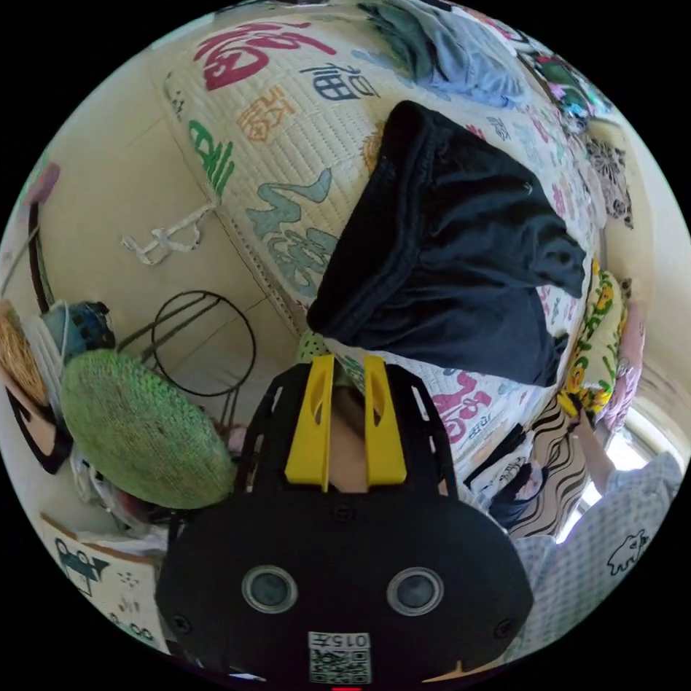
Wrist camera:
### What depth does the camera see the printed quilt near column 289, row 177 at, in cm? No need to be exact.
14 cm

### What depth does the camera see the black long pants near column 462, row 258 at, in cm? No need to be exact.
20 cm

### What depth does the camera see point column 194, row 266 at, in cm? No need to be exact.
45 cm

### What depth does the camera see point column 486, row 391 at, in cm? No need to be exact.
32 cm

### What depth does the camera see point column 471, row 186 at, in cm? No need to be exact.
17 cm

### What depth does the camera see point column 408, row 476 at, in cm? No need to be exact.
6 cm

